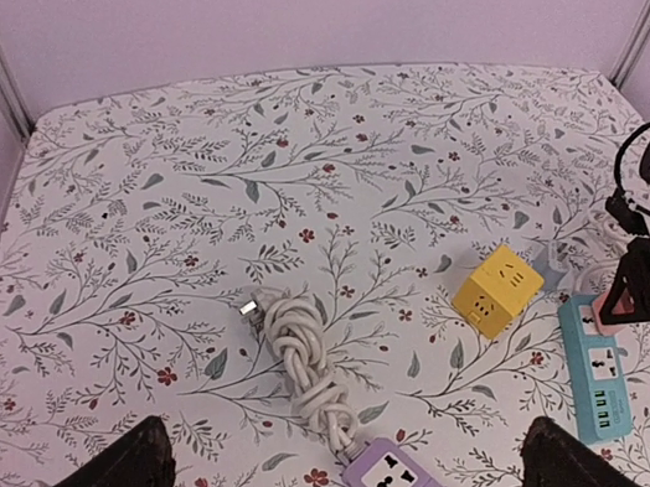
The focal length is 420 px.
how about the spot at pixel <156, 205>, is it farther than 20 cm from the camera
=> yes
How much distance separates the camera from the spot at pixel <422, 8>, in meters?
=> Approximately 0.584 m.
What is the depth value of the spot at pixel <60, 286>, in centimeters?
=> I'd say 40.6 cm.
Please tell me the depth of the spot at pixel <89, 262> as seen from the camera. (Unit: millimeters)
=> Estimated at 426 mm.
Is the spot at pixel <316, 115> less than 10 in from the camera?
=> no
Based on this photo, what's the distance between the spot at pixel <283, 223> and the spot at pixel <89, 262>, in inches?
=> Around 8.9 in, point to point.
